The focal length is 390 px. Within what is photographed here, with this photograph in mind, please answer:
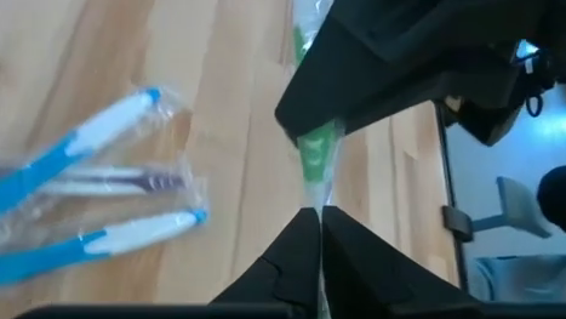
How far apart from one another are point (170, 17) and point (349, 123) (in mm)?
190

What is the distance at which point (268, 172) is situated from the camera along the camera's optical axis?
28.1 cm

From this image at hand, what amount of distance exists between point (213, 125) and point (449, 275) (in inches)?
11.41

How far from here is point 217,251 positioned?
23.5cm

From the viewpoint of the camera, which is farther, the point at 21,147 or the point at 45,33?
the point at 45,33

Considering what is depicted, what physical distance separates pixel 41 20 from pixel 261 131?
0.490 feet

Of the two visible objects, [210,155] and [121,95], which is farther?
[210,155]

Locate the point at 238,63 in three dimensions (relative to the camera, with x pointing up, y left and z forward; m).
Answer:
(0.072, 0.034, 0.295)

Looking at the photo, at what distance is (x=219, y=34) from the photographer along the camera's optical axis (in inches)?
11.49

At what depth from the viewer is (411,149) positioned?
0.427m

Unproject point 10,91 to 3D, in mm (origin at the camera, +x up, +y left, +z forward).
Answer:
(33, 132, 189)

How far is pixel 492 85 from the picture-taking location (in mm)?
140

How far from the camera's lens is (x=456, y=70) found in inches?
5.24

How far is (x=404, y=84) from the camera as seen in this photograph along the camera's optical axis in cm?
12.9

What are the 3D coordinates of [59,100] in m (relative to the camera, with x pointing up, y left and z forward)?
(0.031, 0.116, 0.203)

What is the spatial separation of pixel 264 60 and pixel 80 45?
5.49 inches

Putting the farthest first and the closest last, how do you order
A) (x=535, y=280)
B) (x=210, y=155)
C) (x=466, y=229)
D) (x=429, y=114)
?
1. (x=535, y=280)
2. (x=429, y=114)
3. (x=466, y=229)
4. (x=210, y=155)

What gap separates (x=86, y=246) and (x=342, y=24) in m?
0.151

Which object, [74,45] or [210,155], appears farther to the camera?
[210,155]

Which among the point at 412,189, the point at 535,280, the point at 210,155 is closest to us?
the point at 210,155

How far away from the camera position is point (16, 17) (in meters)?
0.201

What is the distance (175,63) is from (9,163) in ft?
0.379

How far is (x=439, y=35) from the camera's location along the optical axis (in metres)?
0.110
